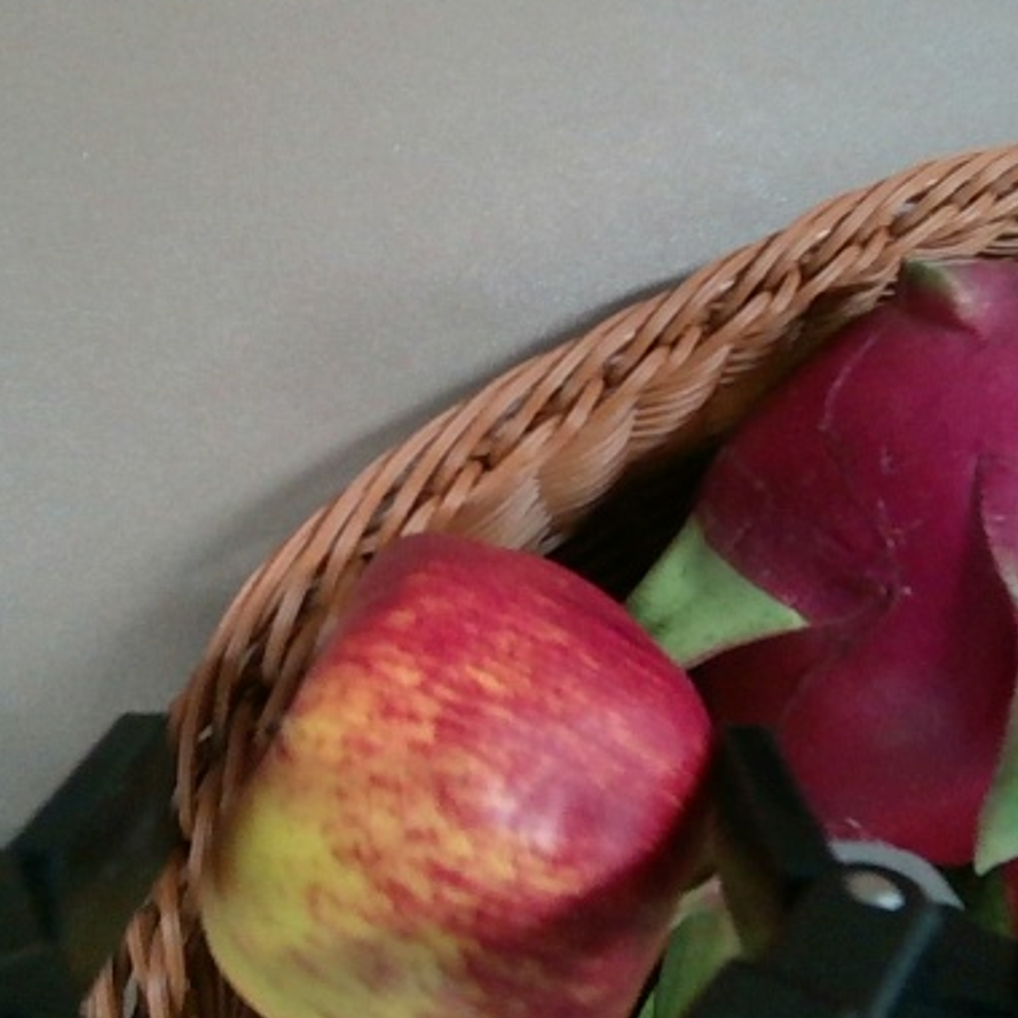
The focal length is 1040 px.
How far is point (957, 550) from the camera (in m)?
0.17
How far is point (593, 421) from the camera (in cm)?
19.8
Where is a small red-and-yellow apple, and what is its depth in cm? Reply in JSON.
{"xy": [459, 805], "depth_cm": 11.9}
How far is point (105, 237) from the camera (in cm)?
23.3
